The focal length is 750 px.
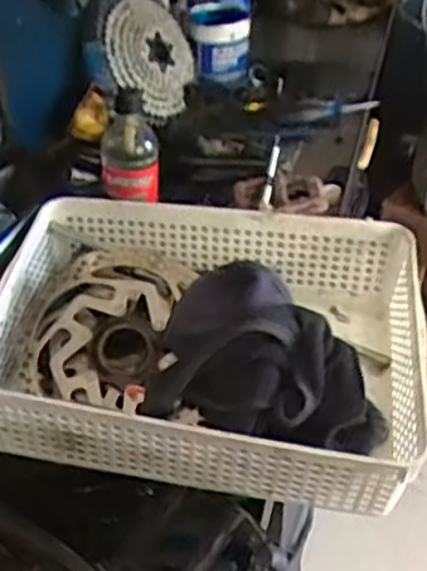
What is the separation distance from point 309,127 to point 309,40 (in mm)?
402

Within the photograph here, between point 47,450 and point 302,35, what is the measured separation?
3.601 feet

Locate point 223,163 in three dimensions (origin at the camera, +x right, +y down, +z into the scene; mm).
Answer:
(12, -155, 978)

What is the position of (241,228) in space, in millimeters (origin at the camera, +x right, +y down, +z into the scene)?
(24, -50, 676)

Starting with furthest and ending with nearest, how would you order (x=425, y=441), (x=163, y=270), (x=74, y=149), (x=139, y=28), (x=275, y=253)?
1. (x=139, y=28)
2. (x=74, y=149)
3. (x=275, y=253)
4. (x=163, y=270)
5. (x=425, y=441)

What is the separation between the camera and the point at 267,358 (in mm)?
554

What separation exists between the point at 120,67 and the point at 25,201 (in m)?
0.311

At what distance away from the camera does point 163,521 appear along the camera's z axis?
0.636 m

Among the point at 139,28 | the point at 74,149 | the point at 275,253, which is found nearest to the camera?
the point at 275,253

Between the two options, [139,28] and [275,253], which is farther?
[139,28]

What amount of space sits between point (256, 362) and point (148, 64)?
2.242 feet

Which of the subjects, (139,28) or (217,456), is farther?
(139,28)

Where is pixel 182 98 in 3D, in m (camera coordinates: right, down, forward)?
(-0.049, -0.280, 1.158)

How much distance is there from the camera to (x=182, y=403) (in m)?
0.576

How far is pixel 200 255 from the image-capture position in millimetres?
703

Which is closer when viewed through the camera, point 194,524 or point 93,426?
point 93,426

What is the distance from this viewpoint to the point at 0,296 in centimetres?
59.7

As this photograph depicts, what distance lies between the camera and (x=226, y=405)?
1.821 feet

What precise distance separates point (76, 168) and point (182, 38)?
0.355 metres

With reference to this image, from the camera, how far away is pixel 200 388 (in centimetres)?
55.8

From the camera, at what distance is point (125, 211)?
689 millimetres

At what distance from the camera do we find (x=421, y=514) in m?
1.554

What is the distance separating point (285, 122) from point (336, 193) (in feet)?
0.596
